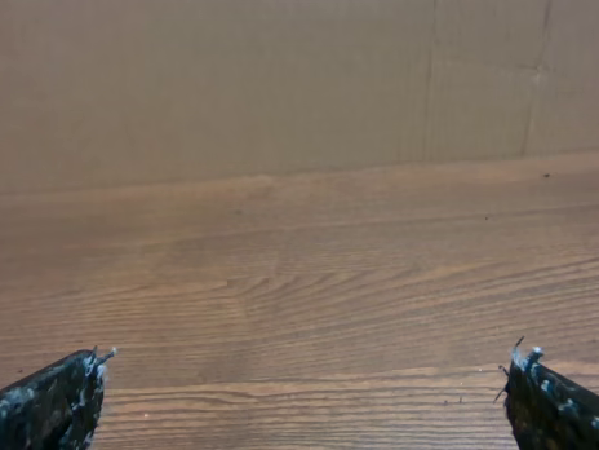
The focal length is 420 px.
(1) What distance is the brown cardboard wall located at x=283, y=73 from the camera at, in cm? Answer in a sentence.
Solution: Relative to the camera, the brown cardboard wall located at x=283, y=73 sits at a depth of 55.8 cm.
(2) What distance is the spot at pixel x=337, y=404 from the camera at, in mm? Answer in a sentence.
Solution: Relative to the camera, the spot at pixel x=337, y=404 sits at a depth of 278 mm.
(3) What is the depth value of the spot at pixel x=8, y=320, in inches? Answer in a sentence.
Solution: In camera coordinates, the spot at pixel x=8, y=320 has a depth of 15.4 in.
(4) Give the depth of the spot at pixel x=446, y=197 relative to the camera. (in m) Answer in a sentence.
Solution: Measured from the camera, the spot at pixel x=446, y=197 is 0.512 m away.
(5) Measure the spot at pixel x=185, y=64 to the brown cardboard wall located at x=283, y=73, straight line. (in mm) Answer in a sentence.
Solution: The spot at pixel x=185, y=64 and the brown cardboard wall located at x=283, y=73 are 129 mm apart.
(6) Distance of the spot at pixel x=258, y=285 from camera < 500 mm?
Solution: Yes
